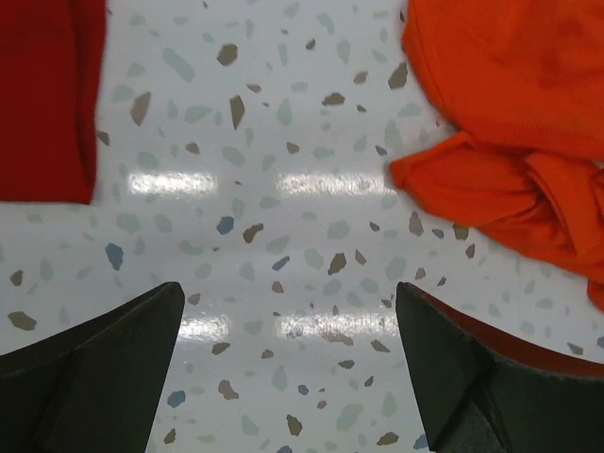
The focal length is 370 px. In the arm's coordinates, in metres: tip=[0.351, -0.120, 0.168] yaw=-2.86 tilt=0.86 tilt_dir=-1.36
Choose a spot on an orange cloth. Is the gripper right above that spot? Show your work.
Orange cloth: pixel (511, 70)
Spot straight below the gripper: (280, 261)
Gap right in the picture ≈ 0.187 m
Gap up in the picture ≈ 0.156 m
Picture right, in the arm's axes = (cos(yaw), sin(yaw)) = (cos(-2.86), sin(-2.86)) = (-0.961, -0.278)
Picture up, in the arm's axes = (-sin(yaw), cos(yaw)) = (0.278, -0.961)
Move = gap right × picture right + gap up × picture up = 0.187 × (-0.961, -0.278) + 0.156 × (0.278, -0.961) = (-0.136, -0.202) m
New position = tip + move = (0.351, -0.120) + (-0.136, -0.202) = (0.215, -0.322) m
Length of the move = √((-0.136)² + (-0.202)²) = 0.244 m
Lined up (within 0.02 m)? 0.244 ≥ 0.02, so no
